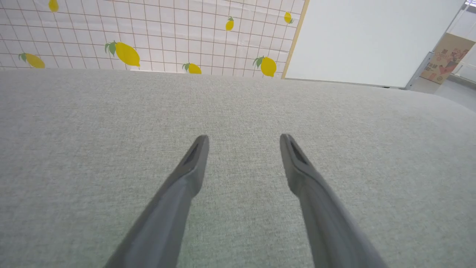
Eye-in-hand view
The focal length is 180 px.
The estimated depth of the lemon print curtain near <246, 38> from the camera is 28.9 in.
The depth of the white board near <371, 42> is 41.6 in.
